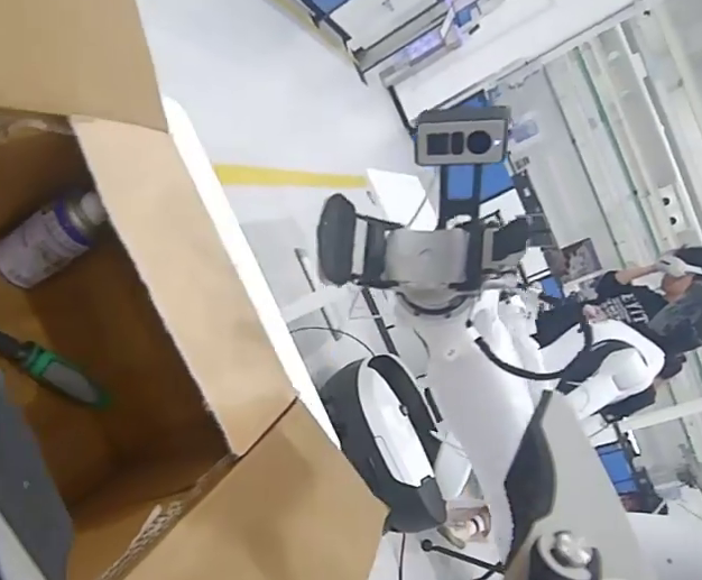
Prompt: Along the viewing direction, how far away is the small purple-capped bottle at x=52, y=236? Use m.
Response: 0.37 m.

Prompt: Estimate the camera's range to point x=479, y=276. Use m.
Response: 0.37 m.

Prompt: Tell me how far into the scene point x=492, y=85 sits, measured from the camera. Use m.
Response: 6.48 m.

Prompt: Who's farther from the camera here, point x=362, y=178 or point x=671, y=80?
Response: Point x=671, y=80.

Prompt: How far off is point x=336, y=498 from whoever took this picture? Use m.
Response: 0.38 m.

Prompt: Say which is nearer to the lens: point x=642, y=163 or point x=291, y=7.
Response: Point x=291, y=7.

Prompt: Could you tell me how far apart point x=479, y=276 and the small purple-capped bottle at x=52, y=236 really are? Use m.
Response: 0.30 m.

